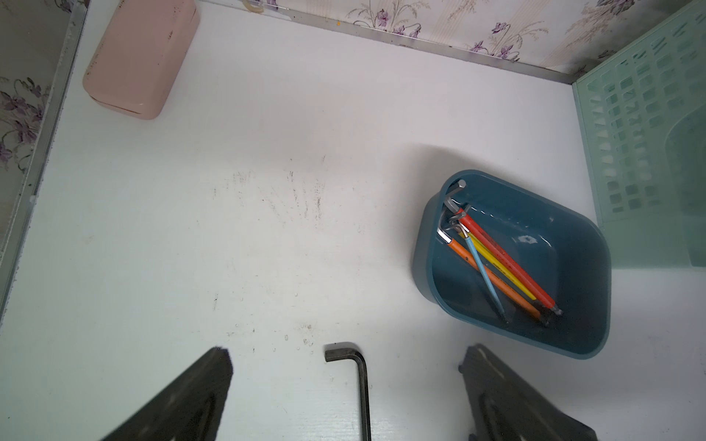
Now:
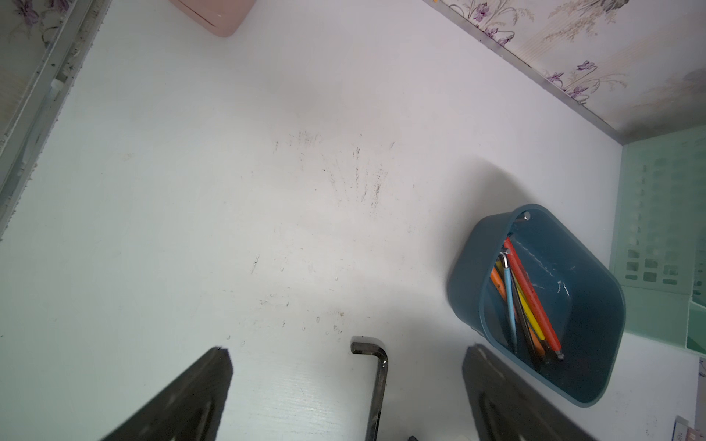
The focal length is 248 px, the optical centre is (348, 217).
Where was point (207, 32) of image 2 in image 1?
[138, 119]
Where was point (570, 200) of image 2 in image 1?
[526, 154]
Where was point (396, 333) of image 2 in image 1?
[369, 332]
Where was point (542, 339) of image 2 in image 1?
[533, 299]
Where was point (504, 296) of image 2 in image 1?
[476, 266]
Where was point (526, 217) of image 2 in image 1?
[462, 185]
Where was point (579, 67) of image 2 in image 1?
[494, 31]
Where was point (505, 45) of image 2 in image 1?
[418, 37]
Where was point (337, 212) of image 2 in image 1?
[283, 234]
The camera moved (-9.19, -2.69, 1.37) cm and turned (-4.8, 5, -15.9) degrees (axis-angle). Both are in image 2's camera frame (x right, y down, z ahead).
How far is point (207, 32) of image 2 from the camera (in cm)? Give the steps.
Match in image 1: (138, 119)
Lens distortion: small, but non-square pixels can throw off triangulation
Depth by eye ≈ 25.0 cm
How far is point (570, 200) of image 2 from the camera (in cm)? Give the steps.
Match in image 1: (526, 154)
Lens distortion: small
With the camera's turn undone = (526, 154) rotated by (4.8, -5, 15.9) degrees = (510, 183)
Disparity in x = 510 − 570 = -60 px
Pixels from centre = 510 − 348 = 162 px
Depth = (focal length × move right − pixels from centre × move ahead) / disparity = (248 × (-9.19) − 162 × 1.37) / (-60) = (-2279.12 − 221.94) / (-60) = -2501.06 / (-60) = 41.7 cm
